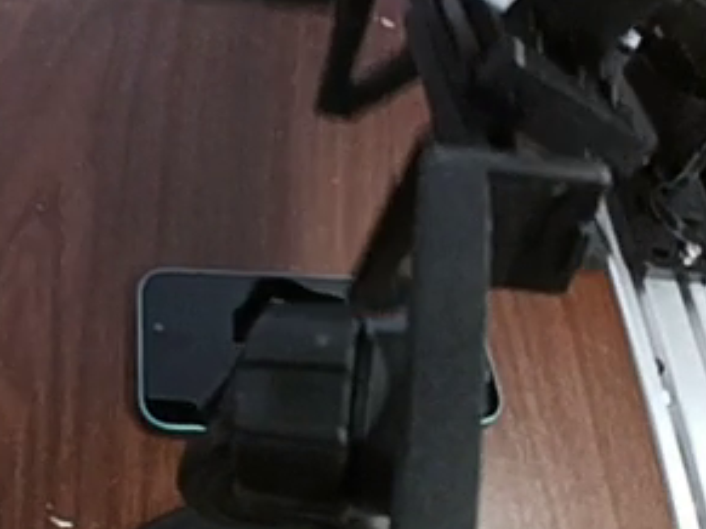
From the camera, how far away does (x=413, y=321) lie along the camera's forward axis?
90 millimetres

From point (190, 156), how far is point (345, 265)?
0.092 metres

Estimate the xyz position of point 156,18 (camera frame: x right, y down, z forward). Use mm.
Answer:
(-112, -139, 440)

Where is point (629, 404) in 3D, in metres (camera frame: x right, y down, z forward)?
(0.126, 0.065, 0.357)

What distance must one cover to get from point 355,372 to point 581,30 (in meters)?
0.151

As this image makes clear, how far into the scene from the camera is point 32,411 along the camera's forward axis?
28.6 centimetres

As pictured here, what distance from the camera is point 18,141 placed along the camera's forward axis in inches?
14.15

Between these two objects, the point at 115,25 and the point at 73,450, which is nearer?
the point at 73,450

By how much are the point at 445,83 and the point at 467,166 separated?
0.341 ft

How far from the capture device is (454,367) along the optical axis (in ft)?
0.285

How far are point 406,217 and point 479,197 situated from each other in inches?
4.47

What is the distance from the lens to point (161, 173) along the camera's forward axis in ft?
1.219

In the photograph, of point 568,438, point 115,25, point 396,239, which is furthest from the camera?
point 115,25

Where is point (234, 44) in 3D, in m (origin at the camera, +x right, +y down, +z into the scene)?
(-0.066, -0.122, 0.440)

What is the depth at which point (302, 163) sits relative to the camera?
397 mm

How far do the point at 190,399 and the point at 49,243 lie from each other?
0.094 m

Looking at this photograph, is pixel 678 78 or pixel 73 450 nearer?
pixel 73 450

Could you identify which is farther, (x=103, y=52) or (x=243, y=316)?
(x=103, y=52)

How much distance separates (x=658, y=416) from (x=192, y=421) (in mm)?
209

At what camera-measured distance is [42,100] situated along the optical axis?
1.247ft

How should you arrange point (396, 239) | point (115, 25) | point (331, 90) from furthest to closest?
point (115, 25)
point (331, 90)
point (396, 239)

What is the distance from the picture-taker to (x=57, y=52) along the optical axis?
0.402 m

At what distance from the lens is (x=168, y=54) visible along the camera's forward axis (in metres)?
0.424
